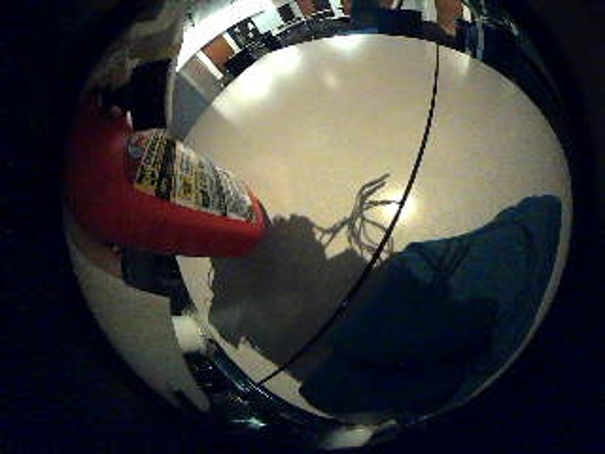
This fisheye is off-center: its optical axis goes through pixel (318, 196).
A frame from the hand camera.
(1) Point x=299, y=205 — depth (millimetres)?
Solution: Around 152 millimetres
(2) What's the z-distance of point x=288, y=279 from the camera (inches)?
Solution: Around 4.9 inches
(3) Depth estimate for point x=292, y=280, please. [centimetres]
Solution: Around 12.4 centimetres
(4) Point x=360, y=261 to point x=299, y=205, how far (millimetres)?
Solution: Around 82 millimetres
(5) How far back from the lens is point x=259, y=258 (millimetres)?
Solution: Around 145 millimetres
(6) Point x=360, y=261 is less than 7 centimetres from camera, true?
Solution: No
